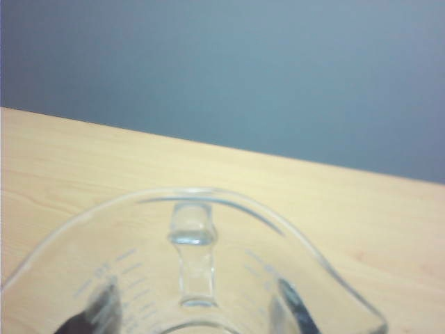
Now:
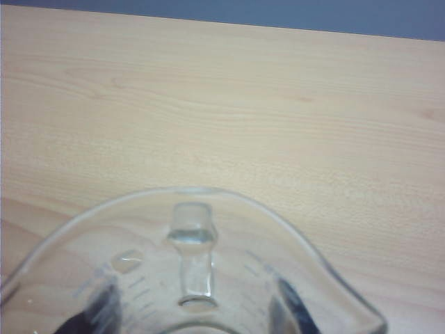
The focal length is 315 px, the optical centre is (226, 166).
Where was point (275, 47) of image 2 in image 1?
[255, 178]
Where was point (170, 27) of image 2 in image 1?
[174, 150]
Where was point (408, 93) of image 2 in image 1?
[349, 235]
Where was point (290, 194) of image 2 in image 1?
out of view
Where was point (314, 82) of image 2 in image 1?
[282, 220]
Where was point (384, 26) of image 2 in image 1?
[339, 160]
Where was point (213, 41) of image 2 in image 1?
[208, 168]
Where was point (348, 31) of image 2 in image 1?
[312, 161]
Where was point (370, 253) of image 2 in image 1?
out of view
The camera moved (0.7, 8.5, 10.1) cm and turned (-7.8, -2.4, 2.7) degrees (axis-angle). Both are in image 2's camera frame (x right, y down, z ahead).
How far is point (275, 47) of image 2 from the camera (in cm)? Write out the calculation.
Match in image 1: (255, 178)
Lens distortion: small
Without the rotation = (255, 178) rotated by (7.8, 2.4, -2.7) degrees = (268, 133)
Shift in y = 133 - 47 = 86 px
Pixels from centre = 133 - 166 = -33 px
Depth = (focal length × move down - pixels from centre × move ahead) / shift = (315 × 8.5 - (-33) × 10.1) / 86 = (2677.5 - (-333.3)) / 86 = 3010.8 / 86 = 35.0 cm
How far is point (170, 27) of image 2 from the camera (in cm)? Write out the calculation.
Match in image 1: (174, 150)
Lens distortion: small
Without the rotation = (174, 150) rotated by (7.8, 2.4, -2.7) degrees = (185, 109)
Shift in y = 109 - 27 = 82 px
Pixels from centre = 109 - 166 = -57 px
Depth = (focal length × move down - pixels from centre × move ahead) / shift = (315 × 8.5 - (-57) × 10.1) / 82 = (2677.5 - (-575.7)) / 82 = 3253.2 / 82 = 39.7 cm
